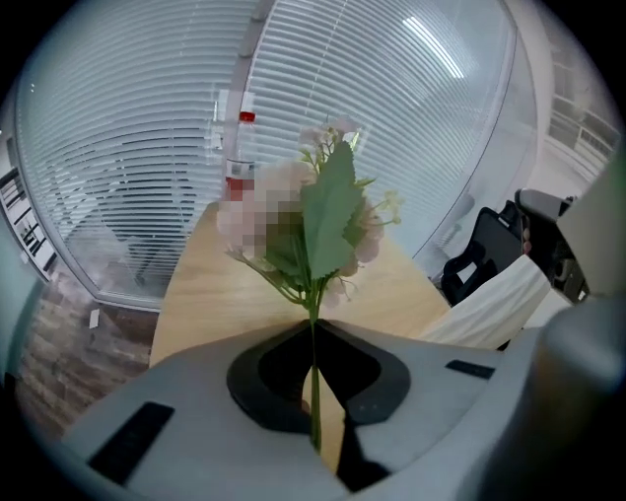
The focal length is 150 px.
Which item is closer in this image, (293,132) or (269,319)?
(269,319)

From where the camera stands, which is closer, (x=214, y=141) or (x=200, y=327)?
(x=200, y=327)

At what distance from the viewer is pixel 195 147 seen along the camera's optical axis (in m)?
0.26

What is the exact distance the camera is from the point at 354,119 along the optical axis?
317 mm

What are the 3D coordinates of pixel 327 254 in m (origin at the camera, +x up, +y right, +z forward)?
(-0.003, 0.010, 0.095)

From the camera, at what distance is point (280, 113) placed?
0.896ft

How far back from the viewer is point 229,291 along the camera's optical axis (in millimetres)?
187

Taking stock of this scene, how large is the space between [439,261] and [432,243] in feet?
1.57

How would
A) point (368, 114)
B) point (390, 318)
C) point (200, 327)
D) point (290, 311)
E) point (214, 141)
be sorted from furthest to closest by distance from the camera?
1. point (368, 114)
2. point (214, 141)
3. point (390, 318)
4. point (290, 311)
5. point (200, 327)

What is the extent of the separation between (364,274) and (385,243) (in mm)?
224

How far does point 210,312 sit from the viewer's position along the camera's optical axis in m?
0.16

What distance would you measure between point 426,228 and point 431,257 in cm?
44.8

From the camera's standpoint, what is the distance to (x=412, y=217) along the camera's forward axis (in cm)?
62.9

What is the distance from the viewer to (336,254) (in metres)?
0.10

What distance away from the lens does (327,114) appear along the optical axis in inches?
11.74

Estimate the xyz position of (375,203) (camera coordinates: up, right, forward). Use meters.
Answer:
(0.179, 0.236, 0.527)

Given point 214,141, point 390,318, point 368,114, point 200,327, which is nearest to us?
point 200,327

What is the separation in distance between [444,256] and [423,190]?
0.96 metres

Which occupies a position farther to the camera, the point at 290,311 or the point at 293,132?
the point at 293,132

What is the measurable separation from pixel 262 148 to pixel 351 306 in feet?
1.33

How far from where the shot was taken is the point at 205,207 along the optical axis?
0.37 m

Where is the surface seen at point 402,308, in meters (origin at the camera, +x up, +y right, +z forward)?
(-0.114, 0.177, 0.257)

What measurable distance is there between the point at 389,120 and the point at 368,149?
0.12 meters
